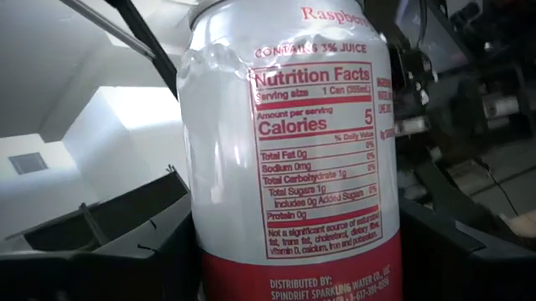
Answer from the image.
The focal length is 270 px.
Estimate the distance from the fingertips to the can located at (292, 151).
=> 0.048 m
